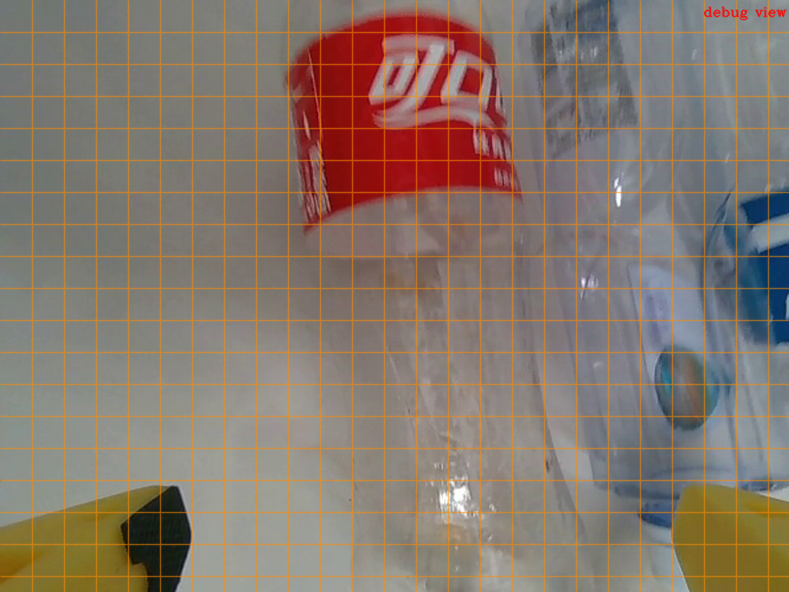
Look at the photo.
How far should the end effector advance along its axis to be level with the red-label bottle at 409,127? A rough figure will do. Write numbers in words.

Six centimetres

